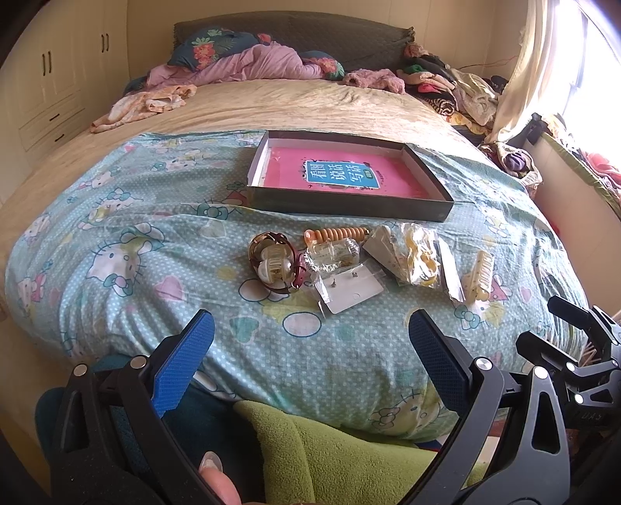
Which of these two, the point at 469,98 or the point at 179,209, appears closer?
the point at 179,209

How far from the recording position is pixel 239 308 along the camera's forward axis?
218 mm

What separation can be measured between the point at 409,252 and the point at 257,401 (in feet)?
0.711

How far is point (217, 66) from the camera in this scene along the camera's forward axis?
3.513 ft

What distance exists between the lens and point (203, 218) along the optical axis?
10.66 inches

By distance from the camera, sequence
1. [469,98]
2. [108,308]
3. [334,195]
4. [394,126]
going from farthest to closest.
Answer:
[469,98] > [394,126] > [334,195] > [108,308]

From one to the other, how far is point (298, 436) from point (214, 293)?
155 millimetres

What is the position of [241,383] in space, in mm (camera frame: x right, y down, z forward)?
(-61, 120, 182)

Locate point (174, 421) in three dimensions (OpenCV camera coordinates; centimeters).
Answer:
(-11.8, 15.0, 14.2)

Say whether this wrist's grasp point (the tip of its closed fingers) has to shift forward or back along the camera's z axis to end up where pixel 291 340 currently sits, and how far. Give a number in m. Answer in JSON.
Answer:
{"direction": "forward", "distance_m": 0.076}

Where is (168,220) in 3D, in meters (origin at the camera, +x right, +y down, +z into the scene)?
(-0.174, -0.034, 0.256)

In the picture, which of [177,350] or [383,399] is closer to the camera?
[177,350]

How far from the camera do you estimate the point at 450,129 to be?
825 millimetres

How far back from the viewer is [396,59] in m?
1.481

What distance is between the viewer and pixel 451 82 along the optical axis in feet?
4.186

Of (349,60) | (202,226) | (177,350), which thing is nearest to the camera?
(177,350)

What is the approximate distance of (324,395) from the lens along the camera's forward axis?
189mm

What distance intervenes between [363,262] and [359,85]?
4.557 ft

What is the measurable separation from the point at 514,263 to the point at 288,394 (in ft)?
1.251

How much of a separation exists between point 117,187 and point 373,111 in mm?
859

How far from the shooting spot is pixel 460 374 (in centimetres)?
6.1

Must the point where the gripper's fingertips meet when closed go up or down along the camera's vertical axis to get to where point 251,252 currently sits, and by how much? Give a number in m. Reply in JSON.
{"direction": "up", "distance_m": 0.030}

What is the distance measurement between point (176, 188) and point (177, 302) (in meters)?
0.222

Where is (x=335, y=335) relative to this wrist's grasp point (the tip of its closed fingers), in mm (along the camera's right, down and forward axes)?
(24, 47, 83)

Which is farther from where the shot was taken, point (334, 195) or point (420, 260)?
point (334, 195)

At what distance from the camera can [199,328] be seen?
0.092 metres

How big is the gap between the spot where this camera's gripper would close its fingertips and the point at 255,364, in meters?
0.103
